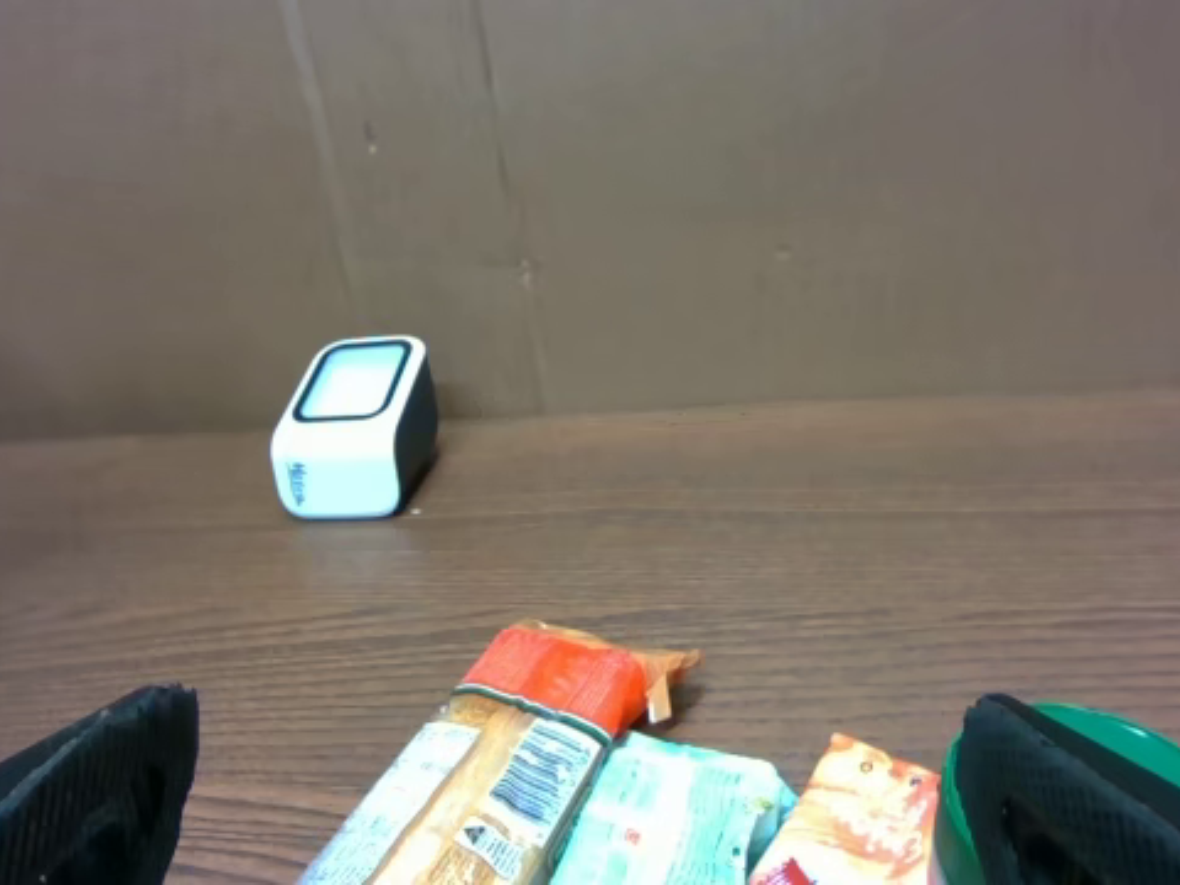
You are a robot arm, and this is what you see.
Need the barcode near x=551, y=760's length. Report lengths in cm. Approximately 3.7 cm.
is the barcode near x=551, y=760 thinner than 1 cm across No.
